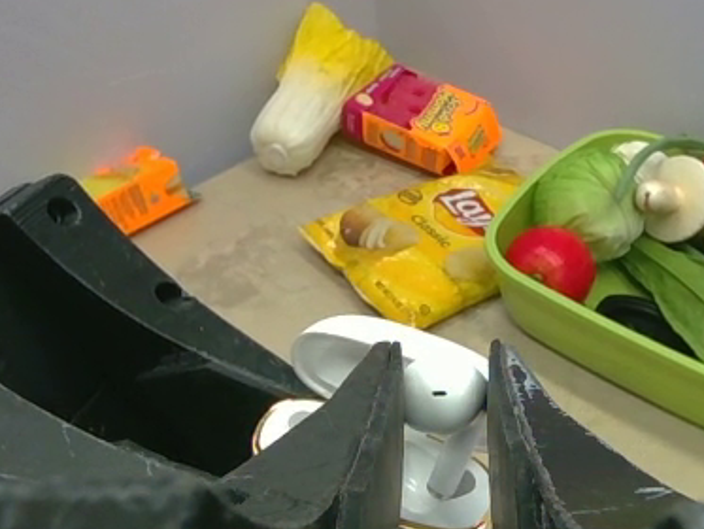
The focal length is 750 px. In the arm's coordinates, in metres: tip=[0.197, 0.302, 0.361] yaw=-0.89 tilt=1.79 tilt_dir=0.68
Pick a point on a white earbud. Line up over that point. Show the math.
White earbud: pixel (444, 390)
Going straight down, the gripper lands at: (445, 380)
Offset right in the picture ≈ 0.000 m
Offset up in the picture ≈ -0.001 m
Picture right, in the arm's axes = (cos(yaw), sin(yaw)) = (cos(-0.89), sin(-0.89)) = (0.629, -0.777)
Picture up, in the arm's axes = (-sin(yaw), cos(yaw)) = (0.777, 0.629)
Move = offset right · picture right + offset up · picture up = 0.000 · (0.629, -0.777) + (-0.001) · (0.777, 0.629) = (-0.001, -0.001) m
New position = tip + move = (0.197, 0.302) + (-0.001, -0.001) = (0.196, 0.301) m
Distance to move = √((-0.001)² + (-0.001)²) = 0.001 m
Lined up already (within 0.02 m)? 0.001 < 0.02, so yes
